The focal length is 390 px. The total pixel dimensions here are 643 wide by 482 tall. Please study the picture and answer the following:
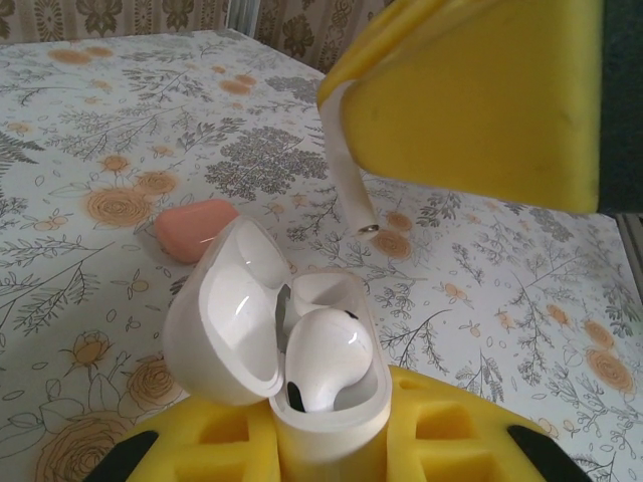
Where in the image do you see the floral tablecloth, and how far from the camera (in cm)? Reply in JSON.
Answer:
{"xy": [121, 131], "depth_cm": 35.4}

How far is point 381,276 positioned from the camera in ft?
1.03

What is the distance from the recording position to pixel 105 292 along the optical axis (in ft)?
0.74

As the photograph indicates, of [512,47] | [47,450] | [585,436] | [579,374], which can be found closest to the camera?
[512,47]

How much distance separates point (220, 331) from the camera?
6.0cm

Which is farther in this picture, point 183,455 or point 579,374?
point 579,374

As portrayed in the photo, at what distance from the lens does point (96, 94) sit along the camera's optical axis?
0.39m

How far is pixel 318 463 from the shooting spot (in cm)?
6.1

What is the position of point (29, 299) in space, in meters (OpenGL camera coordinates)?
(-0.159, -0.031, -0.209)

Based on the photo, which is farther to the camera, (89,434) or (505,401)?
(505,401)

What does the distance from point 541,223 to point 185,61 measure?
0.51m

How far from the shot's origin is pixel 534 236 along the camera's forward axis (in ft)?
1.47

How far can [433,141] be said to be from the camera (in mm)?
61

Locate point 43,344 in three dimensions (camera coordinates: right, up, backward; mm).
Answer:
(-140, -52, -193)

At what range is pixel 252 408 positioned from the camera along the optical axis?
6.8 cm

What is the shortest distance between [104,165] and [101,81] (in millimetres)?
159

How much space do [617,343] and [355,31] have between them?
1.962 feet

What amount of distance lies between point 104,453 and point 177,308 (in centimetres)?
15.3

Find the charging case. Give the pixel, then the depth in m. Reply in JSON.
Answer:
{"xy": [337, 427], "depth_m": 0.059}
